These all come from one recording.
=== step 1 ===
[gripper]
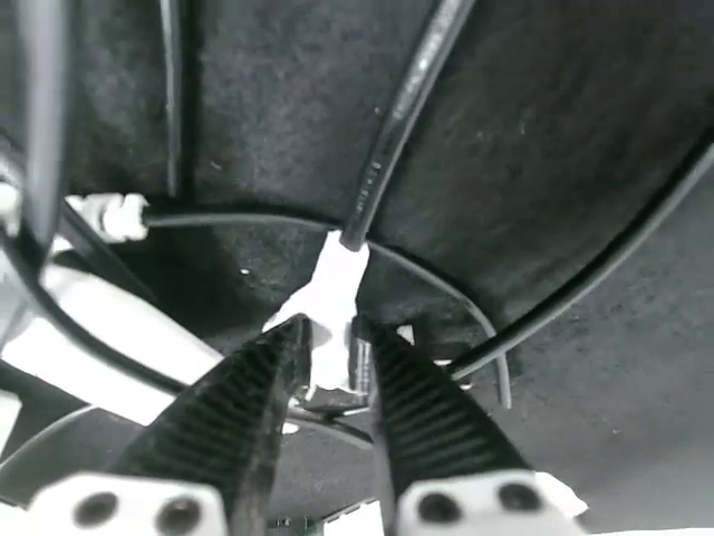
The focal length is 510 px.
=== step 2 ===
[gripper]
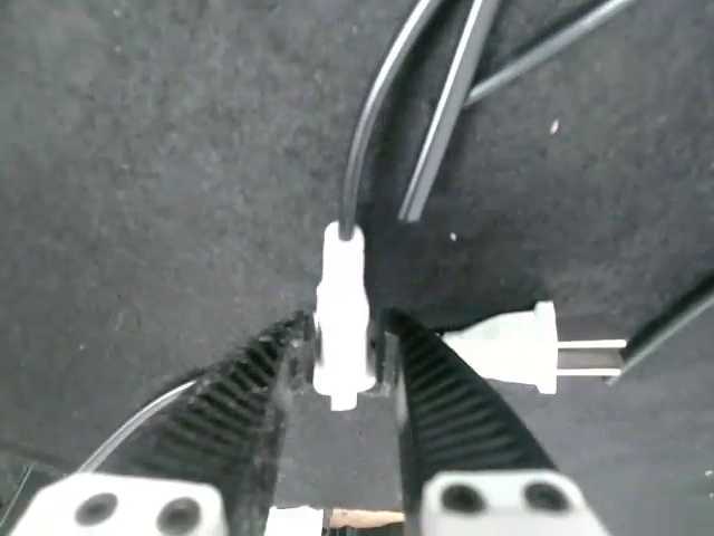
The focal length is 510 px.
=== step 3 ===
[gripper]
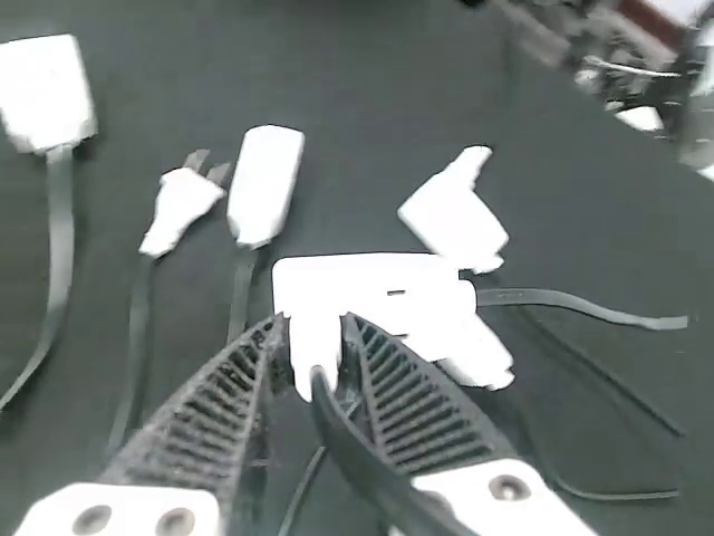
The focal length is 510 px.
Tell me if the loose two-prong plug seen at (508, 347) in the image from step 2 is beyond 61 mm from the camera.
yep
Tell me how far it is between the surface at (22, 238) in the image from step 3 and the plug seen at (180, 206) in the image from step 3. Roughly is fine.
71 mm
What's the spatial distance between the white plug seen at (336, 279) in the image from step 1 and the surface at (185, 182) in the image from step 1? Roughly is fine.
40 mm
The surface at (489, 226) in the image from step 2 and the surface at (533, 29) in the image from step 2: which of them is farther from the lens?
the surface at (489, 226) in the image from step 2
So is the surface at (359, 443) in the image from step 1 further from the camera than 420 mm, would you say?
nope
